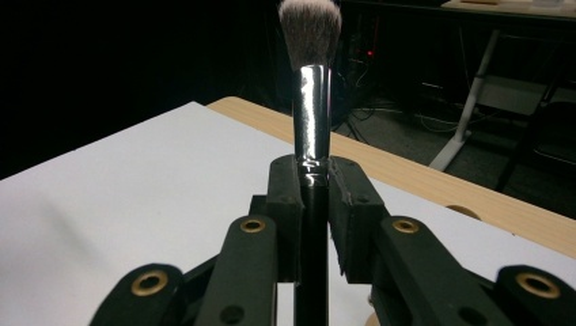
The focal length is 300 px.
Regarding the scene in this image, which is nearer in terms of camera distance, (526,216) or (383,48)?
(526,216)

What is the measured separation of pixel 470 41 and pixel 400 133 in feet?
2.002

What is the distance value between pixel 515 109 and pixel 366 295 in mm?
1561

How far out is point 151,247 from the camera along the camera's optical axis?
0.333 meters

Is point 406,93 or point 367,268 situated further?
point 406,93

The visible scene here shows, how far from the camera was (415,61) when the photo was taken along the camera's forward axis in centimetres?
188.9

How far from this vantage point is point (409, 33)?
1.808 metres

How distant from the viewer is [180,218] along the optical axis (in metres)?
0.370

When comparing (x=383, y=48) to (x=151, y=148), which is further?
(x=383, y=48)

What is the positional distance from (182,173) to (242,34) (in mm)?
1194

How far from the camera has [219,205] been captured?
1.264 ft

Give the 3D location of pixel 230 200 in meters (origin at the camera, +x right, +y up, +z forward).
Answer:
(-0.076, -0.050, 0.392)

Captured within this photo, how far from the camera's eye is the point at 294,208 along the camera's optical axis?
0.228 ft

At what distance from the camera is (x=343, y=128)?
182.8 centimetres

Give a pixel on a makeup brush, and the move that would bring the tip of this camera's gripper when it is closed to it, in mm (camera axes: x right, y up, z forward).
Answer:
(311, 136), offset (-1, 15, -21)

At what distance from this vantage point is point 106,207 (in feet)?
1.278

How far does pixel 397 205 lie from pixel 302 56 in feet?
1.056

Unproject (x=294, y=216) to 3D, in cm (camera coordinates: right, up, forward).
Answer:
(0.2, -1.3, 7.0)
